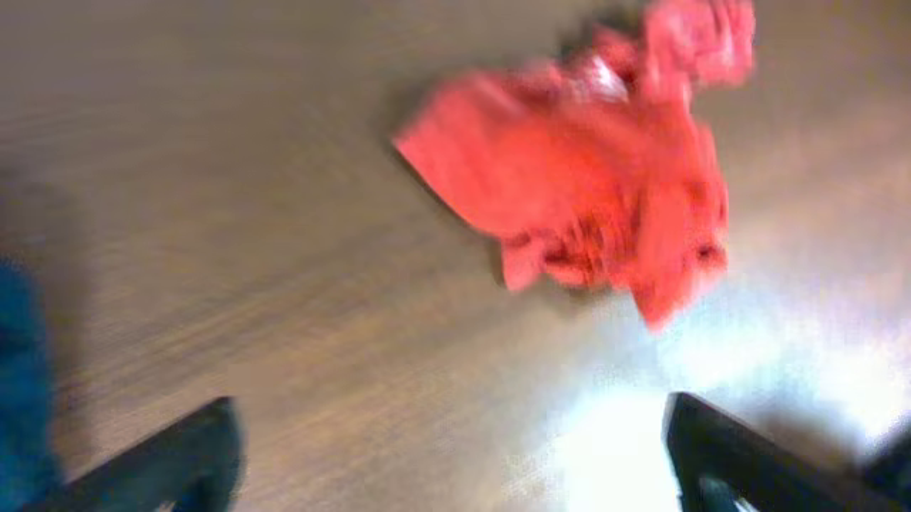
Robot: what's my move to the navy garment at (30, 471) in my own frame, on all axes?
left 22.8 cm, then down 14.0 cm, then forward 9.9 cm
